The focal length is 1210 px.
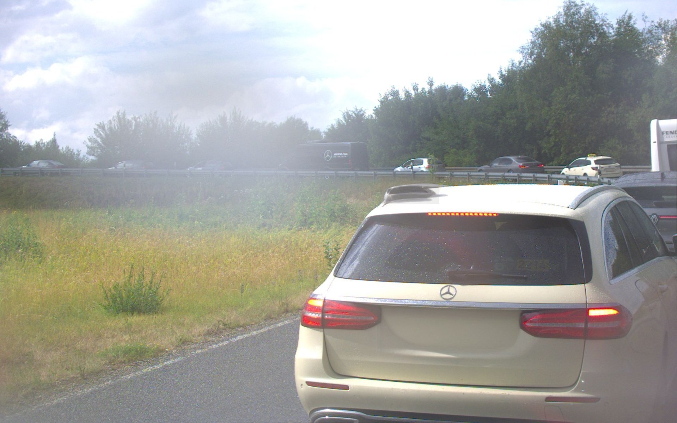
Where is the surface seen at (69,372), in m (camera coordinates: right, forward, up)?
(-2.19, 9.96, -1.35)

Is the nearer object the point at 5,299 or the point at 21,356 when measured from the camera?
the point at 21,356

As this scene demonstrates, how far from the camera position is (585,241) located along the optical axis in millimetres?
5706

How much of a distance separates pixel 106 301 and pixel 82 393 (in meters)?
6.85

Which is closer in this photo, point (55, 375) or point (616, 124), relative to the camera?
point (55, 375)

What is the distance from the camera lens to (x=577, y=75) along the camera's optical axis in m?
77.6

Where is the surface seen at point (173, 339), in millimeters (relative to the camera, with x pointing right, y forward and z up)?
(-1577, 11676, -1273)

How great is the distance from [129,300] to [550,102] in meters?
65.2

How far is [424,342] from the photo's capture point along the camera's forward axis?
223 inches

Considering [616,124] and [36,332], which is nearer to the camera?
[36,332]

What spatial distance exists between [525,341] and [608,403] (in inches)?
17.9

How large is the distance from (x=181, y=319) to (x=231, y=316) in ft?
1.87

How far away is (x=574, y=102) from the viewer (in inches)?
2974

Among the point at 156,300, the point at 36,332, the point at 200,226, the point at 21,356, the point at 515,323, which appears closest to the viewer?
the point at 515,323

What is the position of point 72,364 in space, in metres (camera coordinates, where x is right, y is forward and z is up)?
(-2.27, 10.40, -1.34)

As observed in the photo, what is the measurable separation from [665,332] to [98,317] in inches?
389

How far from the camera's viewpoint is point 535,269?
5.56m

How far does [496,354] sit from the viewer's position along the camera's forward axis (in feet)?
18.3

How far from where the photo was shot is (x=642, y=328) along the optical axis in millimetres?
5529

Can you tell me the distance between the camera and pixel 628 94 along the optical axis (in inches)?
3047

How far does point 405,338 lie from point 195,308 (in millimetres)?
9523

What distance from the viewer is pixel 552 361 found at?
5431 mm

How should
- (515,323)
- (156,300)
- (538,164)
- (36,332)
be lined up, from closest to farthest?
1. (515,323)
2. (36,332)
3. (156,300)
4. (538,164)
